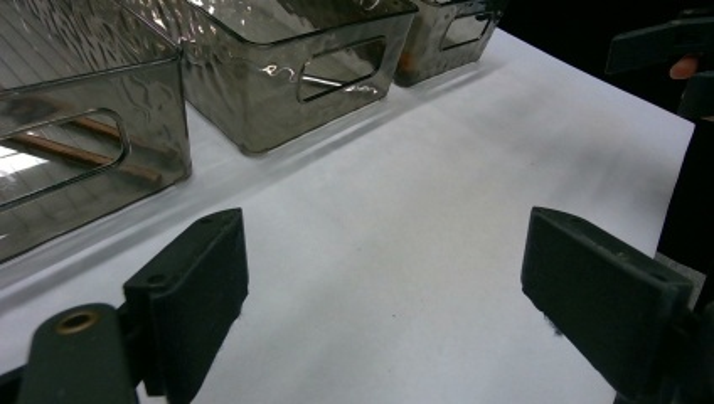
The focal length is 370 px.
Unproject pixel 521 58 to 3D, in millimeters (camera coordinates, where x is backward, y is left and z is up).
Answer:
(-464, -213, 184)

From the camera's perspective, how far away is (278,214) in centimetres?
20.9

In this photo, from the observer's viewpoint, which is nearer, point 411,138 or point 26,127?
point 26,127

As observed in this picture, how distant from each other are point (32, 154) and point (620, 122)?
523 millimetres

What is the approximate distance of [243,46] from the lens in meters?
0.179

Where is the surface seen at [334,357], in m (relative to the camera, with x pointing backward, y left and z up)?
(-0.163, 0.009, -0.070)

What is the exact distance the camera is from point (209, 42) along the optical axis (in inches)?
7.78

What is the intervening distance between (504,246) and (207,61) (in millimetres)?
213

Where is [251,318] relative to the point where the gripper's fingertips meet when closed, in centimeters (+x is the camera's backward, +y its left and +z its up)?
(-5.3, 5.8, -4.7)

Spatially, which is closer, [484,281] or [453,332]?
[453,332]

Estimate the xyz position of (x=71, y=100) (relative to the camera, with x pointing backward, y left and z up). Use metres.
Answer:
(-0.135, 0.106, 0.038)

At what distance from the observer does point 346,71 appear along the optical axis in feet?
0.952

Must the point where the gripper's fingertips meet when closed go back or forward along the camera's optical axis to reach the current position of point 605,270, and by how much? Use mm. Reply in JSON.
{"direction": "back", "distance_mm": 43}

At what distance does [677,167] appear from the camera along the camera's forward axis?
0.365 meters

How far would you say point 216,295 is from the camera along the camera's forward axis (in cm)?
7.8

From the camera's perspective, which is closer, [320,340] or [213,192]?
[320,340]

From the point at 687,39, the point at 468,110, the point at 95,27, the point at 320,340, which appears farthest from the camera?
the point at 468,110

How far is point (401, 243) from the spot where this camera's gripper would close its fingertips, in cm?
10.6

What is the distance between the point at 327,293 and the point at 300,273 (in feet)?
0.057

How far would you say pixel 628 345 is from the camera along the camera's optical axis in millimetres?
66

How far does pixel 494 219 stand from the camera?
24.8 cm

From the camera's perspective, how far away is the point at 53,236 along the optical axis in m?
0.165

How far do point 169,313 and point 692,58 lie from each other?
34.2 centimetres

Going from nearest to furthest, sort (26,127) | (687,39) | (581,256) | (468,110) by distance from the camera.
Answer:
(581,256) → (26,127) → (687,39) → (468,110)

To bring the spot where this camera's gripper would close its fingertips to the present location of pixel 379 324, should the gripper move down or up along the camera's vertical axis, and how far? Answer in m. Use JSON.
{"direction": "down", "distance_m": 0.053}

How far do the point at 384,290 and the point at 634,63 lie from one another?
0.770 ft

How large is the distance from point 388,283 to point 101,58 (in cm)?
22.0
